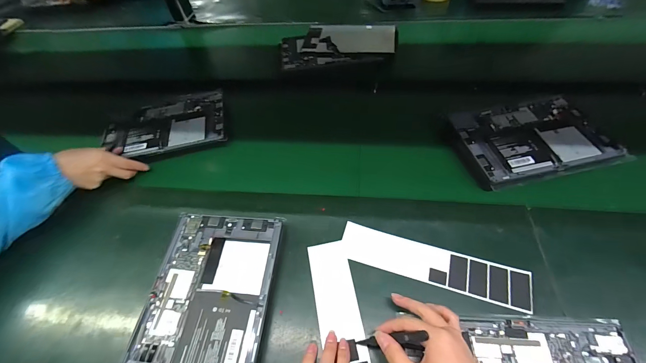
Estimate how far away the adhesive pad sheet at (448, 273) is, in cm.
41.9
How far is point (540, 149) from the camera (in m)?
0.509
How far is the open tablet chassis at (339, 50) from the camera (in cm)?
74.5
